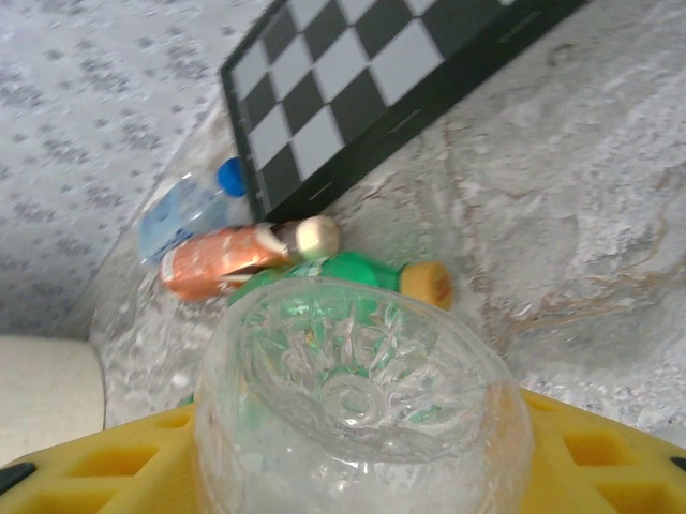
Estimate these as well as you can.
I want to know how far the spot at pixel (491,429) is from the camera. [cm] 7.5 centimetres
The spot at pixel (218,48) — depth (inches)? 18.5 inches
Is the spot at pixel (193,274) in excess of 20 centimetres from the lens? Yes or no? yes
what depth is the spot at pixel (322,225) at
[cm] 30.1 centimetres
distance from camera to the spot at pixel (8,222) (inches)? 21.8 inches
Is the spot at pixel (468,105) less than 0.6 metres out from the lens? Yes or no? yes
